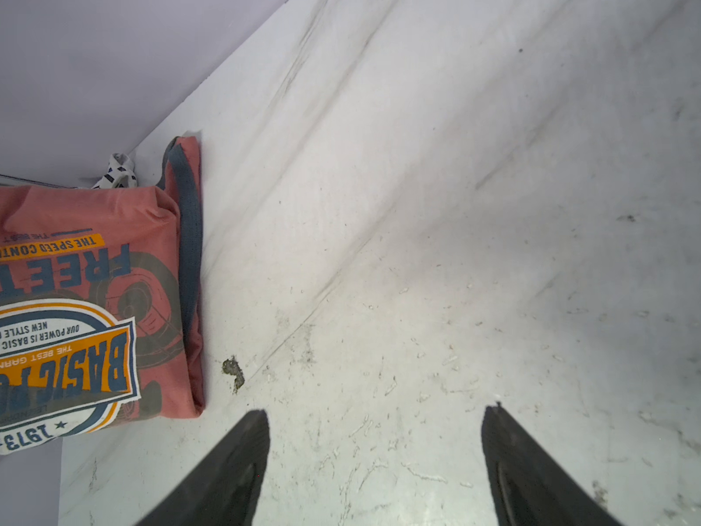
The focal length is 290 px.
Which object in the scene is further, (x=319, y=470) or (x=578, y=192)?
(x=319, y=470)

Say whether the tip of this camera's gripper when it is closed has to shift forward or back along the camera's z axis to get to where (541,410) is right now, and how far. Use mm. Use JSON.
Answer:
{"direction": "forward", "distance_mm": 22}

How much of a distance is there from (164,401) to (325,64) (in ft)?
0.945

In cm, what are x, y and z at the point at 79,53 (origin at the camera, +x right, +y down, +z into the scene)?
(-28.8, -20.9, 33.5)

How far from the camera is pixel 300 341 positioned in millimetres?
207

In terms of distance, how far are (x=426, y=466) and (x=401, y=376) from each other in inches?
1.61

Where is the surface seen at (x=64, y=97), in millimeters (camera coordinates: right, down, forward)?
(-354, -193, 392)

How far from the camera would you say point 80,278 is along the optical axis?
0.940ft

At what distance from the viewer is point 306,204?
21.3cm

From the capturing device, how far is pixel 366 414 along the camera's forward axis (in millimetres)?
170

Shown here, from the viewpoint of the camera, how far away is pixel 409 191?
163mm

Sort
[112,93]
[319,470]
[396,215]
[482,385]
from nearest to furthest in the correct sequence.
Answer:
[482,385], [396,215], [319,470], [112,93]

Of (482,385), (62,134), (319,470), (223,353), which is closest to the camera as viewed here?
(482,385)

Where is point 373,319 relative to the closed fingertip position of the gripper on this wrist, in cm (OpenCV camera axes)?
(0.6, -1.9, 7.6)

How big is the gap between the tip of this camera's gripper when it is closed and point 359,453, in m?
0.092

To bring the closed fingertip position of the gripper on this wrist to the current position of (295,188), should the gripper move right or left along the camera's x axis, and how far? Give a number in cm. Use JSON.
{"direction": "left", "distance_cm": 4.7}

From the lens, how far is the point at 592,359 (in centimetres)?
10.8

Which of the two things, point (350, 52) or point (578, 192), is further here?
point (350, 52)

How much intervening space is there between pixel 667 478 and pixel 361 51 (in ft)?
0.794

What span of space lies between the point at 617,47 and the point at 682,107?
3.4cm

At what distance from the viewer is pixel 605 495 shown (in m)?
0.103

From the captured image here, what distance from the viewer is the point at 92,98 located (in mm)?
396

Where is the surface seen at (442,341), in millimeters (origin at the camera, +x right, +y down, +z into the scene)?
(47, 37, 145)

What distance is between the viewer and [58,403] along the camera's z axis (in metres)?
0.261

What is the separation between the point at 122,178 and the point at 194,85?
147mm
